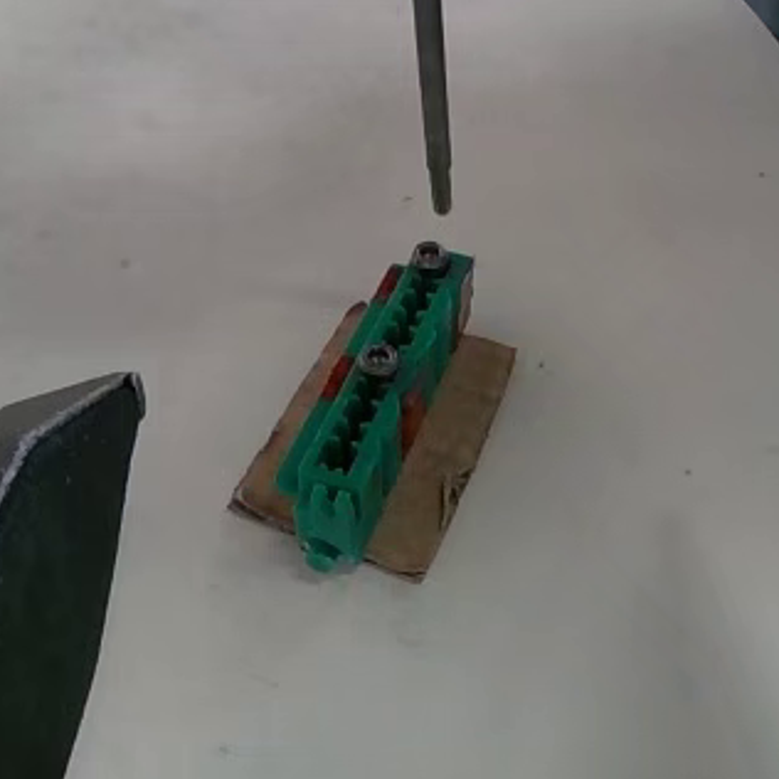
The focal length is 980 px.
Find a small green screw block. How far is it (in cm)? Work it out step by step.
Position in the image: (351, 447)
Edges: (325, 383), (420, 425)
Size in pixels = √((420 − 325)² + (425 − 383)²) = 104 px
True size ≈ 1.4 cm
Distance from the camera = focal length × true size / size in pixels = 980 × 1.4 / 104 = 13.2 cm
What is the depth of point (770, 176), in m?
0.18
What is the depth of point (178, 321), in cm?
15.4
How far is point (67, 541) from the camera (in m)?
0.08
